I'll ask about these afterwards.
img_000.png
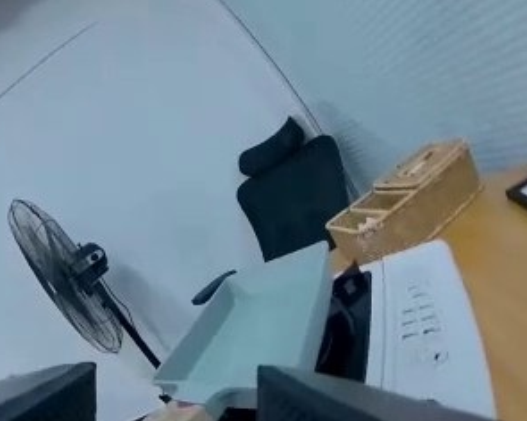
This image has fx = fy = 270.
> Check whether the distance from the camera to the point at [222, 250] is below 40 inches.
No
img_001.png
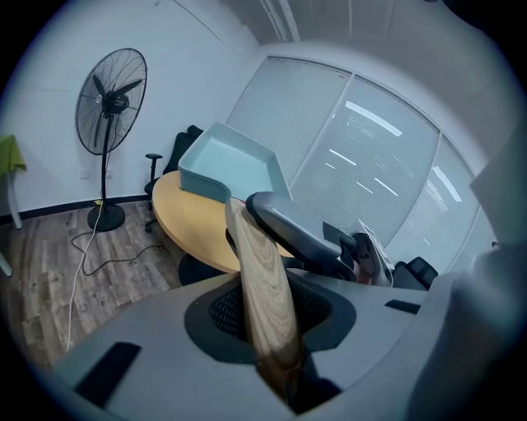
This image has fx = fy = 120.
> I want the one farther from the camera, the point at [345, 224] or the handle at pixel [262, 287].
The point at [345, 224]
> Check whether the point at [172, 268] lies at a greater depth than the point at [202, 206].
Yes
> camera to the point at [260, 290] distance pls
3.0 inches
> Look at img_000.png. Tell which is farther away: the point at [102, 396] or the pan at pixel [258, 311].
The point at [102, 396]
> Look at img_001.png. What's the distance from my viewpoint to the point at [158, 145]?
37.9 inches
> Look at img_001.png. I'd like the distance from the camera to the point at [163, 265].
30.7 inches
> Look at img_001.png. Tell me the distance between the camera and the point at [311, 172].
39.9 inches
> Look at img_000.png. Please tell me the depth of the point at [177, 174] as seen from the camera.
44.5 inches
